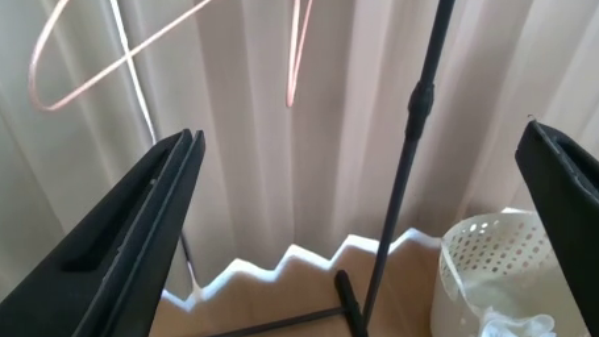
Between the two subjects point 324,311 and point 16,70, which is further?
point 324,311

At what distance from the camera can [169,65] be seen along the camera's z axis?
0.794 m

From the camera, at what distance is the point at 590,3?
924 mm

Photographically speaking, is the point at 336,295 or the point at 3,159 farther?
the point at 336,295

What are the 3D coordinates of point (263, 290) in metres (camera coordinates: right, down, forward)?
(-0.106, 0.370, 1.339)

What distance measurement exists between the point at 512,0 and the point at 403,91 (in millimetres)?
300

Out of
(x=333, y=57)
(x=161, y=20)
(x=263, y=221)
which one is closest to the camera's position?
(x=161, y=20)

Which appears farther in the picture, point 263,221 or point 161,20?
point 263,221

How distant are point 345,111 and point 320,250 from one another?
0.558m

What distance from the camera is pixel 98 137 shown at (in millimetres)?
884

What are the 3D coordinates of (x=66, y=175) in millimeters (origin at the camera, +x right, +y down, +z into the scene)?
(-467, 14, 903)

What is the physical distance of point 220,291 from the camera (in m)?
1.335

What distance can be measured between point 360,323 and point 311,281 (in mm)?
214

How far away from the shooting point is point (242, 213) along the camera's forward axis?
45.79 inches

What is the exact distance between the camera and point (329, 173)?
1.127 metres

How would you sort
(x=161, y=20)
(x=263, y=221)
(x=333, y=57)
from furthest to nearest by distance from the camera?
(x=263, y=221) → (x=333, y=57) → (x=161, y=20)

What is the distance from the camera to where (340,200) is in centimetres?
121.9

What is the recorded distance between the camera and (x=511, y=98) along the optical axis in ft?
3.564

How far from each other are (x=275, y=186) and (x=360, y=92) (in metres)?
0.324

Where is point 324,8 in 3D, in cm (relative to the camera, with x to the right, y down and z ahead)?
(4.8, -30.1, 80.5)

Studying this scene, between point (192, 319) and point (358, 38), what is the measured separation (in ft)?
2.992

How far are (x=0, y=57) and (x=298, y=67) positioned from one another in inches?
20.21

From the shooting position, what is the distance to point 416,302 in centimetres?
130.6
